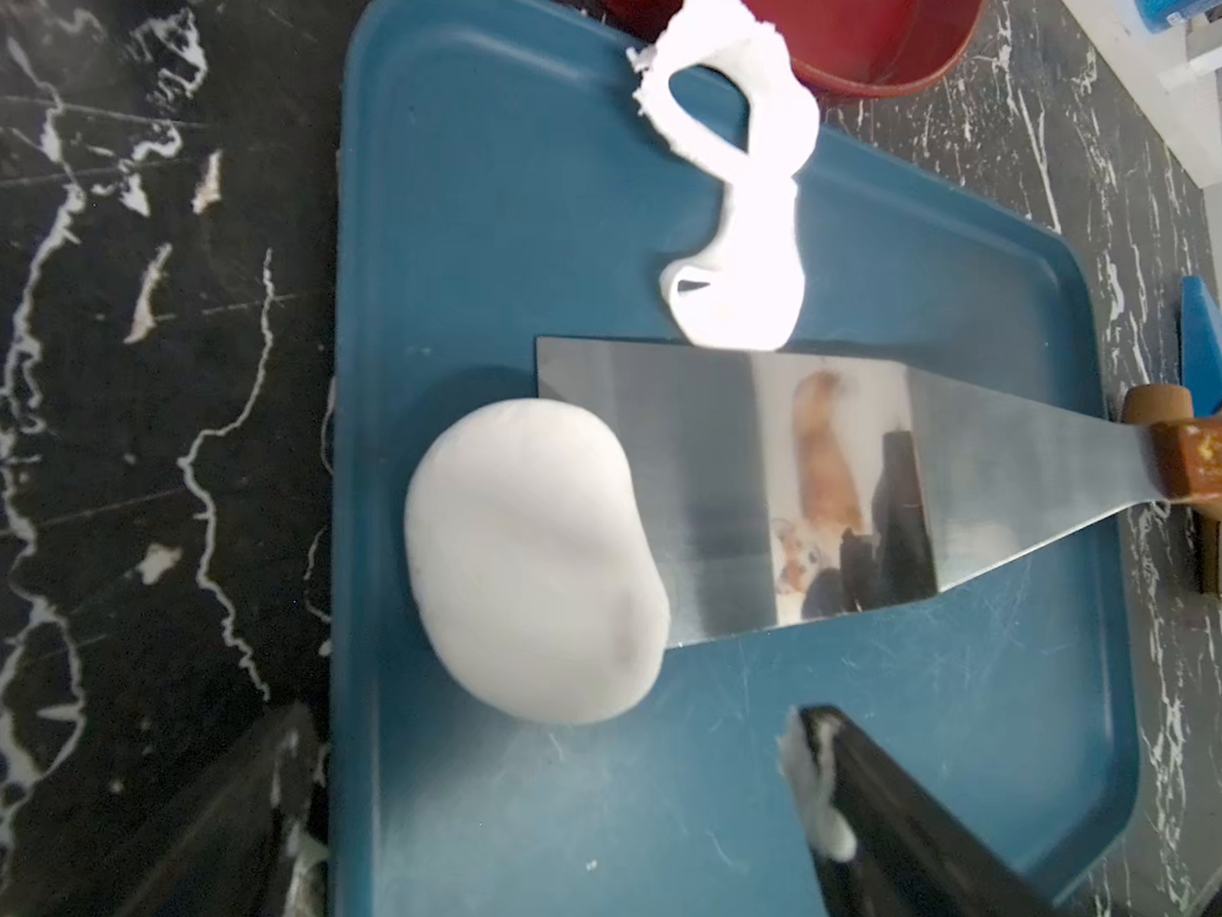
Prompt: Hey, how wide's the small round white dumpling wrapper at (x=539, y=592)?
Response: approx. 2.0 inches

Prompt: The blue tray at (x=522, y=207) from the small round white dumpling wrapper at (x=539, y=592), distance?
Response: approx. 3.4 inches

Prompt: distance camera the small round white dumpling wrapper at (x=539, y=592)
Response: approx. 4.7 inches

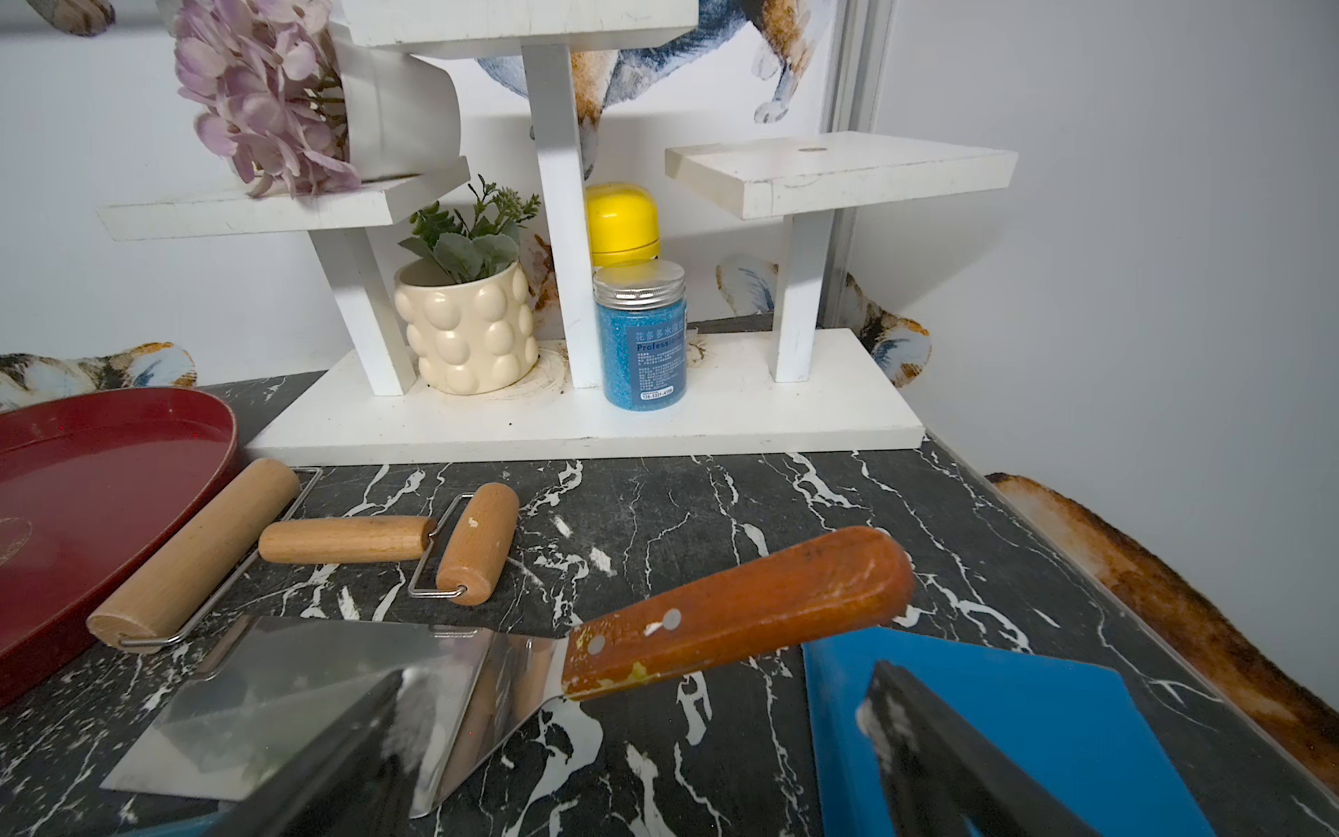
Prompt: Hey, how wide's the wooden roller at (x=150, y=605)?
Response: approx. 1.3 inches

Prompt: The wooden roller at (x=150, y=605) from the metal spatula at (x=286, y=672), distance?
Response: approx. 3.0 inches

Prompt: distance camera the wooden roller at (x=150, y=605)
Response: approx. 8.9 inches

